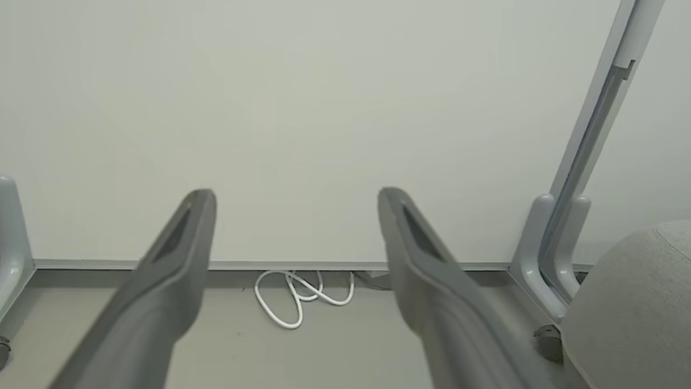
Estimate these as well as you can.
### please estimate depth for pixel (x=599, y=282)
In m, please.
0.651

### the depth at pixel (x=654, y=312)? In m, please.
0.551

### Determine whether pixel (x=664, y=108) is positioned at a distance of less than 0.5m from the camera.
No

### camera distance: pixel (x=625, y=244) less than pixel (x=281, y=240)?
Yes

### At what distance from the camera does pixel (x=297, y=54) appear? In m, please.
0.652

